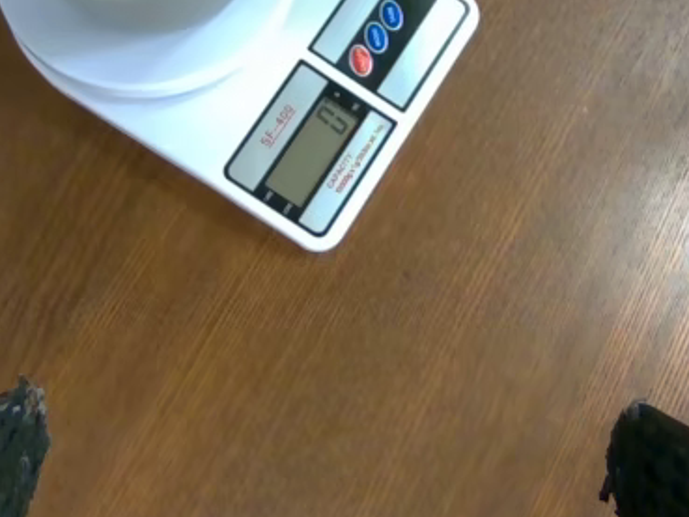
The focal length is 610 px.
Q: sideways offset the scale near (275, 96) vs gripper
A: 1.1 inches to the left
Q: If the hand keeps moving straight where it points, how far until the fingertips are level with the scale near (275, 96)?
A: 8.3 inches
